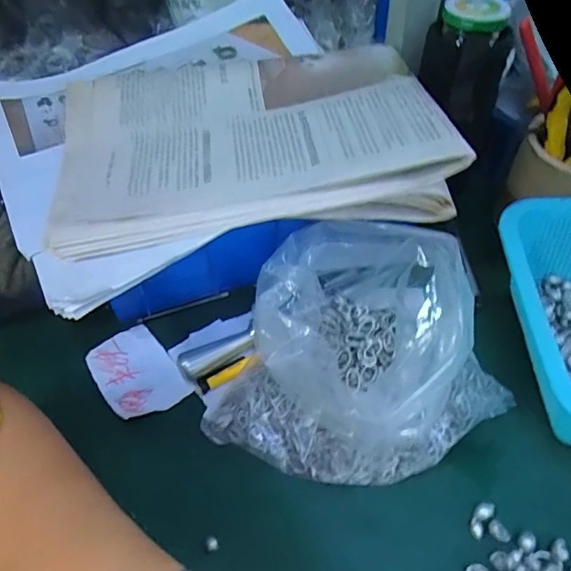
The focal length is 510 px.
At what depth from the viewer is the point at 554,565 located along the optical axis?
11.19 inches

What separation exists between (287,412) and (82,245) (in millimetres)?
172

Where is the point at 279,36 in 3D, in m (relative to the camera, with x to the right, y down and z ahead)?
(-0.005, -0.227, 0.462)

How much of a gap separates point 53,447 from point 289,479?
0.14 meters

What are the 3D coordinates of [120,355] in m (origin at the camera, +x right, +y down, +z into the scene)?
(-0.124, 0.053, 0.380)

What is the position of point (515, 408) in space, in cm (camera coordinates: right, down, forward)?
(15.9, 8.5, 35.1)

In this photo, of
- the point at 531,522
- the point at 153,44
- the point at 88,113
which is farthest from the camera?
the point at 153,44

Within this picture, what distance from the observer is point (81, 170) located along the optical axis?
0.37 m

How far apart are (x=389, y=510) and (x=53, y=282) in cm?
25.0

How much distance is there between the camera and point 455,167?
0.33m

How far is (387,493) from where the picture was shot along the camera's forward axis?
31.4 centimetres

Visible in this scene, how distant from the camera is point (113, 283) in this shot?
308 millimetres

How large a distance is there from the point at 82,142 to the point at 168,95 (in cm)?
8.0

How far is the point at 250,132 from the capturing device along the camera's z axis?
1.229 ft

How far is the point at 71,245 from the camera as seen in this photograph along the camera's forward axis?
0.33 metres

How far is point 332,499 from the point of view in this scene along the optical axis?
31.3 centimetres

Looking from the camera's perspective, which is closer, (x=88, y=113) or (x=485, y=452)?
(x=485, y=452)

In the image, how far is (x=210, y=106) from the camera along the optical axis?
399mm

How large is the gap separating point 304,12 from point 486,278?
5.114 ft

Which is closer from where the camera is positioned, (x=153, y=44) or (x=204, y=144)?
(x=204, y=144)

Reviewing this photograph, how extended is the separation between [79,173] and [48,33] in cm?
200.2

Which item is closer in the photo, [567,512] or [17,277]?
[567,512]

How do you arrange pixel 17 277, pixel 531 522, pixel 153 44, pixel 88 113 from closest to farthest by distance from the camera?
1. pixel 531 522
2. pixel 17 277
3. pixel 88 113
4. pixel 153 44
